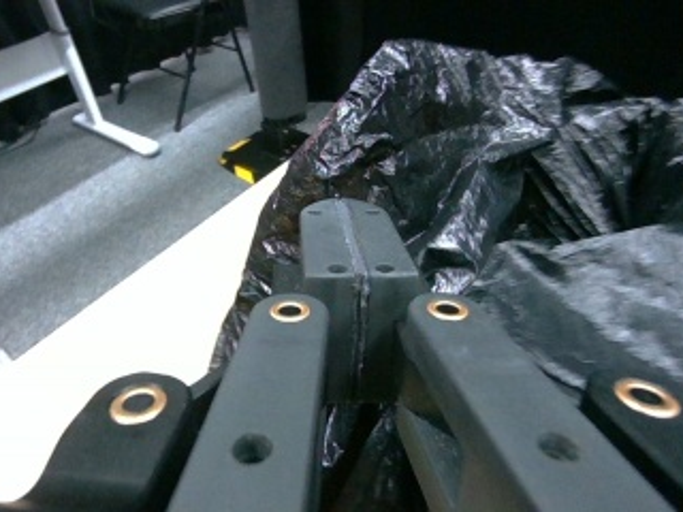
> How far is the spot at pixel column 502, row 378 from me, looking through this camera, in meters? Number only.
0.066
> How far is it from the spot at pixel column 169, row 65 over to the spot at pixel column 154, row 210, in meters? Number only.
1.111
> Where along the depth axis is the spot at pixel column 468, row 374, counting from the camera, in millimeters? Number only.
67
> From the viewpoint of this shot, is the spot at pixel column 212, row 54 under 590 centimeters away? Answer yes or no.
Yes.
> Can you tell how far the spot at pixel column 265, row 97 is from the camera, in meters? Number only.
1.614
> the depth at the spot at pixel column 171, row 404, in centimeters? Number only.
6.1
